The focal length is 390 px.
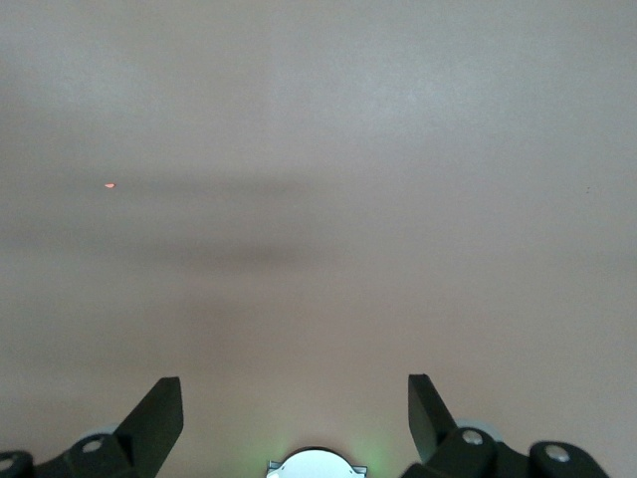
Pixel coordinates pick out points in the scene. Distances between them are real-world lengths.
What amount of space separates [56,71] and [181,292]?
367mm

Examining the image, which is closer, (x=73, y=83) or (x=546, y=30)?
(x=546, y=30)

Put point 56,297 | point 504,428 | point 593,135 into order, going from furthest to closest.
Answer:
point 504,428, point 56,297, point 593,135

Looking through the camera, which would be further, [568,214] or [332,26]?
[568,214]

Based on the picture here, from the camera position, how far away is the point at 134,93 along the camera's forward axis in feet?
1.786

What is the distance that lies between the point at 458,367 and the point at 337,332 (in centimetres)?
21.5

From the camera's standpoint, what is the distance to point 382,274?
609 mm

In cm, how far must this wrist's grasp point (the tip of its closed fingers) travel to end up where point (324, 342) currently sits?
49.6

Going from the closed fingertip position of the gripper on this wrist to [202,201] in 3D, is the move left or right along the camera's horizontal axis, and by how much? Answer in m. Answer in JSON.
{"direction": "left", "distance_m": 0.170}

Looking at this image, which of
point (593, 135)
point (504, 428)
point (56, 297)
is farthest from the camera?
point (504, 428)

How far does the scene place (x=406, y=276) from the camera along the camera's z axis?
1.993 ft

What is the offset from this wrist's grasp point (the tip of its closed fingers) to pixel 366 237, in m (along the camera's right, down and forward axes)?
(0.081, -0.064, 0.428)

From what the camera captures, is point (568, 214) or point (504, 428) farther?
point (504, 428)

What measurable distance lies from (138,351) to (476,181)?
2.033 ft

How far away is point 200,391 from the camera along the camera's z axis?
0.685m

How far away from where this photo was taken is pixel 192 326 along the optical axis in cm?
64.8

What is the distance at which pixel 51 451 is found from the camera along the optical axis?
0.739m

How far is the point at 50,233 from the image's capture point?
0.609 metres

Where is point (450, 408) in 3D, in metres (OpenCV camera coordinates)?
(0.228, 0.297, 0.676)

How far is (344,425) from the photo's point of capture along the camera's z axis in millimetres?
695

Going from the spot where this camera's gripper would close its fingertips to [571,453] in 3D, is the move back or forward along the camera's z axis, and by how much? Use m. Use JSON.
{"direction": "back", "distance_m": 0.070}

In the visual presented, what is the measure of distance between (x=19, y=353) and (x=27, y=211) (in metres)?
0.266

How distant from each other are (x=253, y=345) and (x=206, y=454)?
0.261 meters

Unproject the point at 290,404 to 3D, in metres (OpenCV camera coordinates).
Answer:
(-0.055, 0.293, 0.686)

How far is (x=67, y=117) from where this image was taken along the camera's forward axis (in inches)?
21.93

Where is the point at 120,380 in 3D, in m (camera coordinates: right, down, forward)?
(-0.359, 0.252, 0.685)

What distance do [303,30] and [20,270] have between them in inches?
23.16
